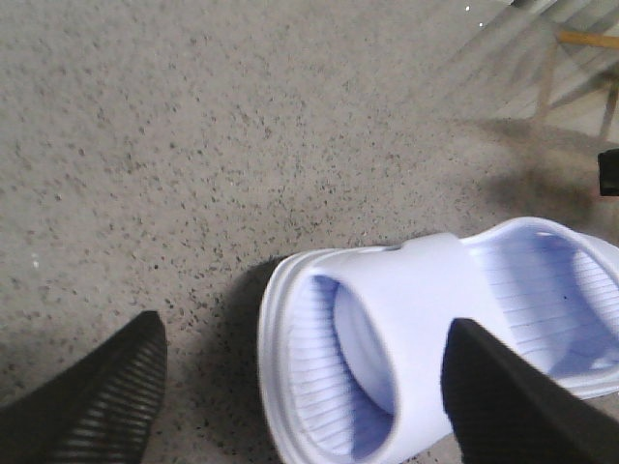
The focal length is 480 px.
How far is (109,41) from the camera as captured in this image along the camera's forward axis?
0.804ft

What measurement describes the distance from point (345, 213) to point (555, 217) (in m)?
0.294

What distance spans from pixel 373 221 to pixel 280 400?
0.531ft

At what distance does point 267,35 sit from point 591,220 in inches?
16.56

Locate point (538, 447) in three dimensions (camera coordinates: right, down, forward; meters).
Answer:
(0.036, 0.037, 0.075)

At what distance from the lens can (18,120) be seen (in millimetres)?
197

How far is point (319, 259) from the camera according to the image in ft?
0.688

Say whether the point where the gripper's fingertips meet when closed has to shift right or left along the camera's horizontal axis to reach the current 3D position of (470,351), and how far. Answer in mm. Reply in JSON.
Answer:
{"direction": "right", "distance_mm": 34}

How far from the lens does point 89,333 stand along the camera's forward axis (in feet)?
0.576

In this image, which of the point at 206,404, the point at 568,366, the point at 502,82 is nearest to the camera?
the point at 206,404

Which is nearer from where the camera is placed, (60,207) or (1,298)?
(1,298)

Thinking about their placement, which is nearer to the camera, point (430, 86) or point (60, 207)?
point (60, 207)

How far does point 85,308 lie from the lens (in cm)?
17.9

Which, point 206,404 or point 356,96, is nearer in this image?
point 206,404

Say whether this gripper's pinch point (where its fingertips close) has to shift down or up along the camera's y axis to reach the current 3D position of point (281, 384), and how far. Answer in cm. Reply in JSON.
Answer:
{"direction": "down", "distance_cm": 2.6}

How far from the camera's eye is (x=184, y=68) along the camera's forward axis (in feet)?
0.880

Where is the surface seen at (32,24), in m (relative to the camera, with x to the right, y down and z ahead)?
(-0.128, -0.087, 0.222)

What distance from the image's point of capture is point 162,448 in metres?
0.172

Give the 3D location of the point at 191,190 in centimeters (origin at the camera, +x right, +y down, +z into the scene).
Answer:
(-5.8, -1.1, 23.2)

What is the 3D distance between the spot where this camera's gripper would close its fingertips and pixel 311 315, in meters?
0.083

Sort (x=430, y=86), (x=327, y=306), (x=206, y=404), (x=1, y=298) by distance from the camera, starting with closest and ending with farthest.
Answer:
(x=1, y=298)
(x=206, y=404)
(x=327, y=306)
(x=430, y=86)

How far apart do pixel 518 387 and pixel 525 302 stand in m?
0.210

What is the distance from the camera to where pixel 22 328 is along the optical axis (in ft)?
0.538

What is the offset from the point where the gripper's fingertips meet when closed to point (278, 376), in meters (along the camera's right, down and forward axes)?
(-0.011, 0.024, 0.049)

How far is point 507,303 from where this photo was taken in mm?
270

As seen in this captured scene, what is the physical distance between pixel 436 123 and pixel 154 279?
306 millimetres
